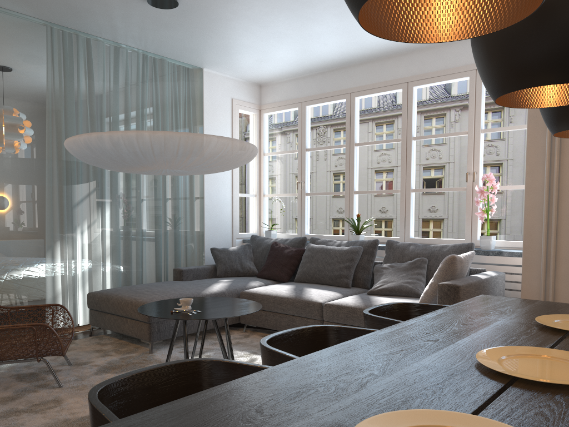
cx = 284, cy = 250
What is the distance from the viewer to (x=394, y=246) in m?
4.55

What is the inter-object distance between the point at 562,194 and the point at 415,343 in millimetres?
2348

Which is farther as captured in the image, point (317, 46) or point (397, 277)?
point (317, 46)

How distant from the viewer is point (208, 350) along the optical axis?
3.99 metres

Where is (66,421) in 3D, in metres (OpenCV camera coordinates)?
(-1.16, 0.91, 2.61)

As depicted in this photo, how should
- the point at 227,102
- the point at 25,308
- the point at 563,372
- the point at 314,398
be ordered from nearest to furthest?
the point at 314,398 < the point at 563,372 < the point at 25,308 < the point at 227,102

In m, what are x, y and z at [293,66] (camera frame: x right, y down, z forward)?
(0.10, -2.08, 5.56)

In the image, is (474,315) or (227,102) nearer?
(474,315)

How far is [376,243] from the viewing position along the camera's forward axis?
4719 mm

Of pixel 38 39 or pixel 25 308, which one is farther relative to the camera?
pixel 38 39

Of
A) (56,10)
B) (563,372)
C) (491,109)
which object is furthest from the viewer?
(491,109)

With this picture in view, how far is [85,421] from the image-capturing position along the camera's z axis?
261 cm

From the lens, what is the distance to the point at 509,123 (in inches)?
2124

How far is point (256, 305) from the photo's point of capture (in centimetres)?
345

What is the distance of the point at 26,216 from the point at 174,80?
2152 millimetres

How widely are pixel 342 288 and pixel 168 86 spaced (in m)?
2.86

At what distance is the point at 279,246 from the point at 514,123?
56228 mm

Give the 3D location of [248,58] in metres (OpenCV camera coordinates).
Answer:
(-0.39, -2.06, 5.28)

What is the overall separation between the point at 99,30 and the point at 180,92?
109 centimetres

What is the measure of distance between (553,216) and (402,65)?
97.4 inches

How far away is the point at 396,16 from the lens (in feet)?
3.03

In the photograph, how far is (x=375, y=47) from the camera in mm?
4915

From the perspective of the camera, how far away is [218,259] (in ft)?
17.7
